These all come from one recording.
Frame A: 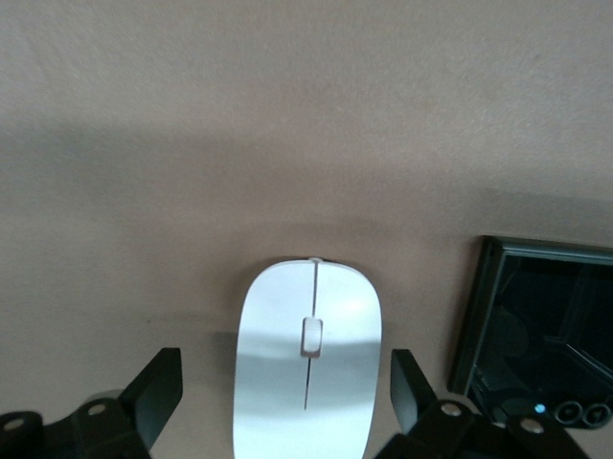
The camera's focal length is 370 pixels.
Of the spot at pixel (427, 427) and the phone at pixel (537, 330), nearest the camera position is the spot at pixel (427, 427).
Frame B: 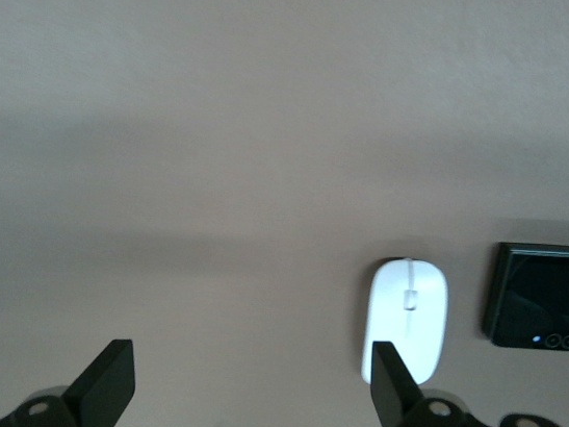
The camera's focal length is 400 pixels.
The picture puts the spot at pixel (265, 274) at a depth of thirty-two centimetres.
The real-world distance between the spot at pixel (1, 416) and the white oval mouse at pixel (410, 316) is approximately thirty-seven centimetres.
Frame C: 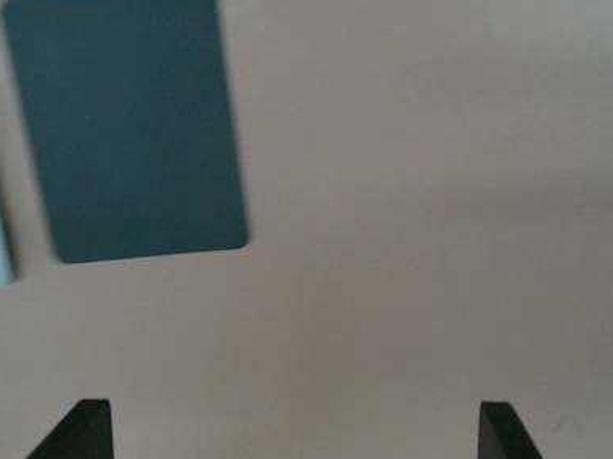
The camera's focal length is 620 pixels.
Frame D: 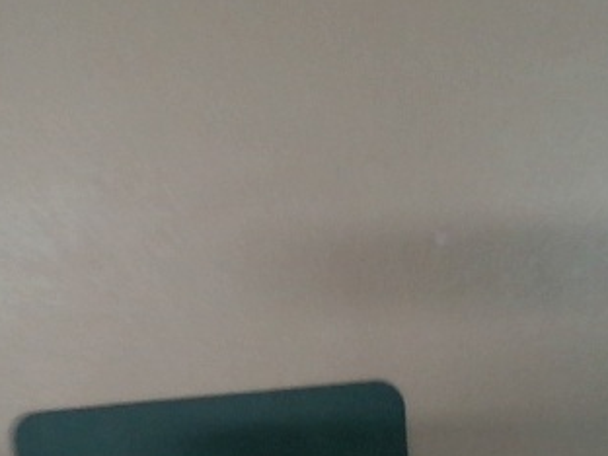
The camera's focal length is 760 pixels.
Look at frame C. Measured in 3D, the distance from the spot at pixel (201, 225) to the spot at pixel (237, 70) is thirteen centimetres.
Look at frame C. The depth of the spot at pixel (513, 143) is forty-seven centimetres.
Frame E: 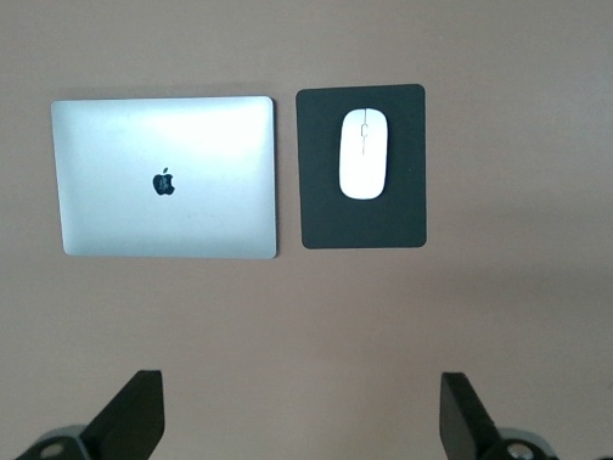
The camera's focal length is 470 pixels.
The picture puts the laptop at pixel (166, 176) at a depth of sixty-four centimetres.
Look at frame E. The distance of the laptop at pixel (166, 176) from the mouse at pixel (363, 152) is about twenty-seven centimetres.
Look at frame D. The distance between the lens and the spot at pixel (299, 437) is thirty centimetres.
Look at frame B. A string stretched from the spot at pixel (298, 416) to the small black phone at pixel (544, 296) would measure twenty-two centimetres.
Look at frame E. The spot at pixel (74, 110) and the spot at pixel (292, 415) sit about fifty-two centimetres from each other.
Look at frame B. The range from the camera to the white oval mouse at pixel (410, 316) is thirty centimetres.
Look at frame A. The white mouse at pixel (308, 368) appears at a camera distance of fourteen centimetres.
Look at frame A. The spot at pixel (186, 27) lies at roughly thirteen centimetres from the camera.
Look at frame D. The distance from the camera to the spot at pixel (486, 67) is thirty-two centimetres.
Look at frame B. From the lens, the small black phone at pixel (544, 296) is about thirty-one centimetres away.
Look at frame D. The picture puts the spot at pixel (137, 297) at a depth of thirty centimetres.
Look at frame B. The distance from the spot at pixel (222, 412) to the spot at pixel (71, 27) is thirty-three centimetres.
